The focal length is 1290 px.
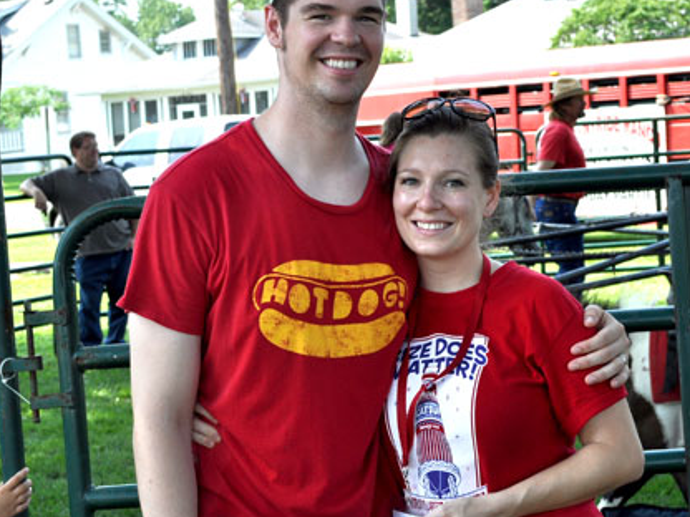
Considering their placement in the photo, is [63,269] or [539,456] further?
[63,269]

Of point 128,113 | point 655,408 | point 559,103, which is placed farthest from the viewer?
point 128,113

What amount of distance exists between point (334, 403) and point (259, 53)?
5655cm

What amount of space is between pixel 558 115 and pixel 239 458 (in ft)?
28.0

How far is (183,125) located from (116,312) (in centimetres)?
1445

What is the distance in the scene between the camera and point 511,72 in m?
22.7

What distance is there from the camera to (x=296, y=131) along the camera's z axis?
7.84 ft

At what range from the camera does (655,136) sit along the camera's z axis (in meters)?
14.9

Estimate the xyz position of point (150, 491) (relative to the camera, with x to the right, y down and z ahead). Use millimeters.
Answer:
(-346, 414, 2294)

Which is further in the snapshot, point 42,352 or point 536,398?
point 42,352

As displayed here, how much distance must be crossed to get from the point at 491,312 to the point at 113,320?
879 cm

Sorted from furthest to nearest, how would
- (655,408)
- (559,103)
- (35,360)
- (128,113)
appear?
(128,113) > (559,103) > (655,408) > (35,360)

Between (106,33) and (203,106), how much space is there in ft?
44.1

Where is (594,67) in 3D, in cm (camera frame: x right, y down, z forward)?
(428, -328, 2205)

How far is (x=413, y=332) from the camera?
2.45 meters

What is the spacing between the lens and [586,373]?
2340 mm

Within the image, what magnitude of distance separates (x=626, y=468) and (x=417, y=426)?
394mm

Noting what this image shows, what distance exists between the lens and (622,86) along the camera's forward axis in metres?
21.6

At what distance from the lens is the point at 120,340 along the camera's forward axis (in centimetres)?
1059

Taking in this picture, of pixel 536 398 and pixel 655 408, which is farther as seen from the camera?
pixel 655 408

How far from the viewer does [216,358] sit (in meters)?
2.33

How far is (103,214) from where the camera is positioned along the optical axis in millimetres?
2915

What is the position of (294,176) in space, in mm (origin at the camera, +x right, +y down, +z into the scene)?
(-92, -150, 2363)
